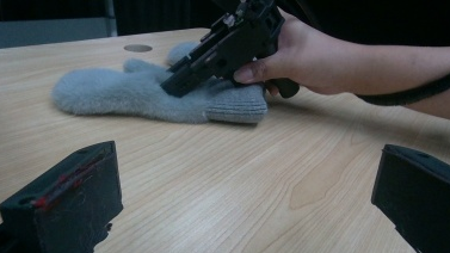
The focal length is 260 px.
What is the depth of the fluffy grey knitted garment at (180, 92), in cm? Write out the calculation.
Real size ≈ 21.5 cm
Opposite edges: (57, 83), (264, 99)
Apparent size = √((264 - 57)² + (99 - 83)²) = 208 px
Distance from the camera = focal length × real size / apparent size = 260 × 21.5 / 208 = 26.9 cm
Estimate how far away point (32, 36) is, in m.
1.370
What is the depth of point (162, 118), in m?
0.271
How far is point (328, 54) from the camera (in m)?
0.261
